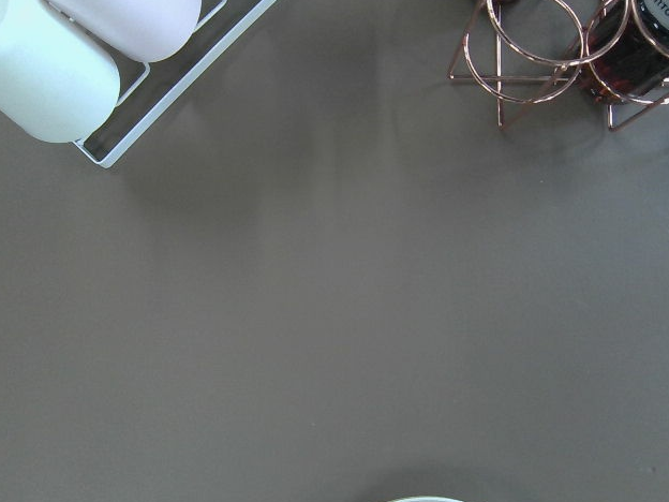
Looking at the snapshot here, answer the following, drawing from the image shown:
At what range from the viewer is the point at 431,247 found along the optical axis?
1.305 feet

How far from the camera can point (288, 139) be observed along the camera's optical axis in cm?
40.8

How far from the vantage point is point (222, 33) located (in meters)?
0.415

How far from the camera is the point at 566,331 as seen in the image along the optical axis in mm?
390

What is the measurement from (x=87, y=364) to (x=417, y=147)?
1.037 feet

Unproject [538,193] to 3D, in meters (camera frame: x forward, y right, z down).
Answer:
(0.400, 0.164, -0.046)

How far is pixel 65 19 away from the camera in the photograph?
29.2 centimetres

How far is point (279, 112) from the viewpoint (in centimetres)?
41.1

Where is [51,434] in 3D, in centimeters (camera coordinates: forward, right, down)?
(39.1, -22.3, 14.5)

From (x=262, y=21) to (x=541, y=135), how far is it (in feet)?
0.817

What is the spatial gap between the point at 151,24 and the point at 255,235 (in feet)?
0.543

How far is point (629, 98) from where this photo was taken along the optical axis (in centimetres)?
34.9

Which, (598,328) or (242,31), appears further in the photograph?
(242,31)

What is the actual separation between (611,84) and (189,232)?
0.337 metres

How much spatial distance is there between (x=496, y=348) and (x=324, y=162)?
0.201m

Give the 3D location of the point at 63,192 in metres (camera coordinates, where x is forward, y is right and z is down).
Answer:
(0.408, -0.222, -0.048)

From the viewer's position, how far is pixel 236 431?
0.388m

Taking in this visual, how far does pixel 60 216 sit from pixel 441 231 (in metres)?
0.309

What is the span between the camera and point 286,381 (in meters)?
0.391

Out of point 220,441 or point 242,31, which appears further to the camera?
point 242,31
